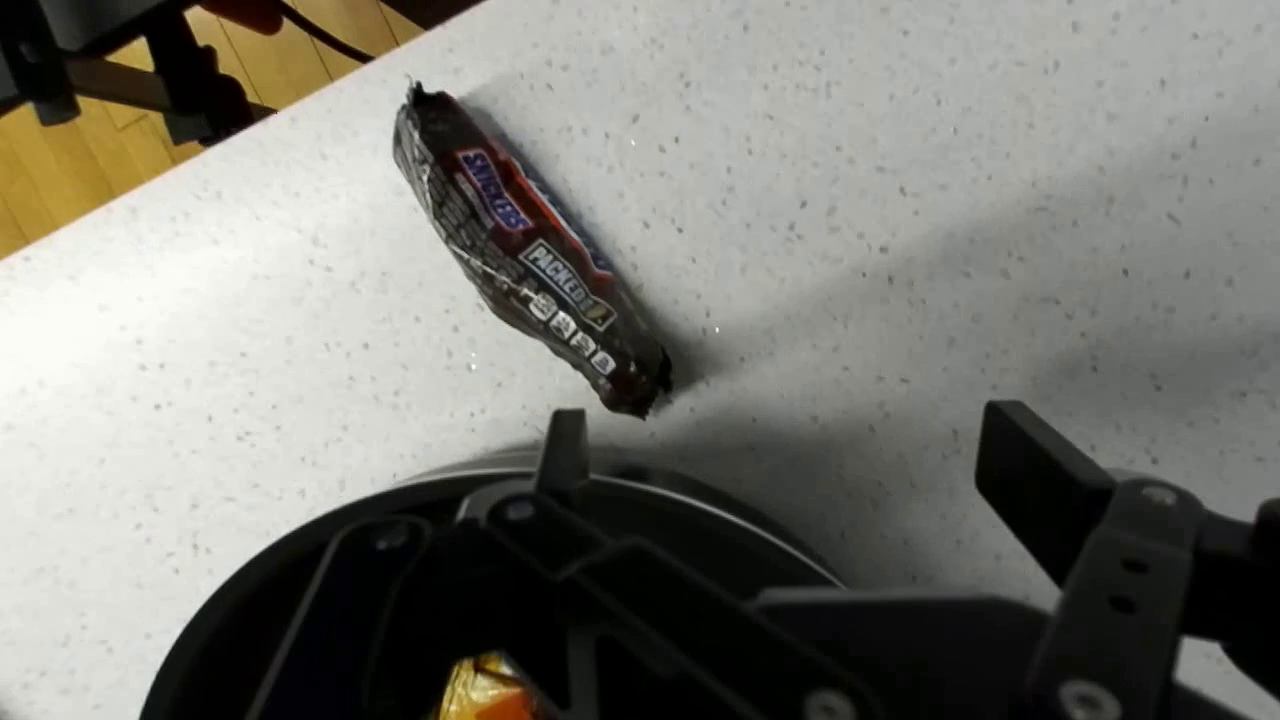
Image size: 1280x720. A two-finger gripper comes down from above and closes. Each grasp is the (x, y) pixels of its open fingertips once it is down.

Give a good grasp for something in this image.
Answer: [[474, 321], [601, 209]]

